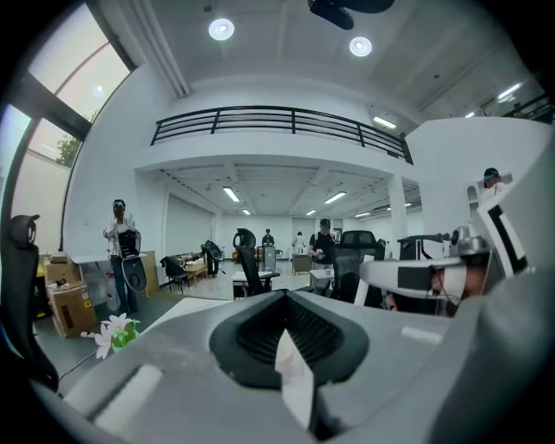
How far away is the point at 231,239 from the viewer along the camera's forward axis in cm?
521.9

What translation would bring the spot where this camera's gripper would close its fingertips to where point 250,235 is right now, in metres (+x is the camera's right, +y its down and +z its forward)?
(-0.231, 0.024, 0.831)

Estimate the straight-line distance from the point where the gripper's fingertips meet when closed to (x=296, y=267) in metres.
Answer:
4.508

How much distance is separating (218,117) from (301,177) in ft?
7.295

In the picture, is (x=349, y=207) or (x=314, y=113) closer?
(x=314, y=113)

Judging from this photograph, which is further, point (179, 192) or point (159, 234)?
point (179, 192)

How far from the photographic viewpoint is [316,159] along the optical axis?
1.963 meters

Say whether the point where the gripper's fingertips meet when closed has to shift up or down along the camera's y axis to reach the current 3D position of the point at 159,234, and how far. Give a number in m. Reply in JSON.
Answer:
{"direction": "down", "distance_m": 0.183}

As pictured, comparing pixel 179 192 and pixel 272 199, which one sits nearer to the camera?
pixel 179 192

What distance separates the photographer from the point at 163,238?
2.669 metres

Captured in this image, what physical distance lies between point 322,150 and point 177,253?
4.490 meters

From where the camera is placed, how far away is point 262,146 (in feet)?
6.059

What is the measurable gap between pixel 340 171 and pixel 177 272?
14.440 feet

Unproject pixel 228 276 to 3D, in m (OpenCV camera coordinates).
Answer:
(-1.633, 1.608, 3.790)

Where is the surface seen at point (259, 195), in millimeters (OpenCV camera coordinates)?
(-718, -1007, 4381)

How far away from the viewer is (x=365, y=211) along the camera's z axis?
181.66 inches

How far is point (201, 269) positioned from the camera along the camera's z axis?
3.254 meters

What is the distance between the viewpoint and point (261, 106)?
6.699 ft

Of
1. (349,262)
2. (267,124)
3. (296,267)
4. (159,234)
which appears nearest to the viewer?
(349,262)

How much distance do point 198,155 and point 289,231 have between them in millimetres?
4304

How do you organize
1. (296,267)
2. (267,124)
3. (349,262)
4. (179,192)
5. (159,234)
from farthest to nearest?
(296,267) → (179,192) → (159,234) → (267,124) → (349,262)

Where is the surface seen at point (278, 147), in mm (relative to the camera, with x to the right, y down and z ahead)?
(-30, -1203, 1867)

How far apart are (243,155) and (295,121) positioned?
4.091ft

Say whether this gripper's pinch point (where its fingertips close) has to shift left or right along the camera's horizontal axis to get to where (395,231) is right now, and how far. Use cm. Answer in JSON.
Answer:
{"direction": "right", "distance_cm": 223.1}

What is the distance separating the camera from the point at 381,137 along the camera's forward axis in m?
2.299

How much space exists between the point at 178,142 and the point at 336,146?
275.7 centimetres

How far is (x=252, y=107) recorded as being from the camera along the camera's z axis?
6.661 ft
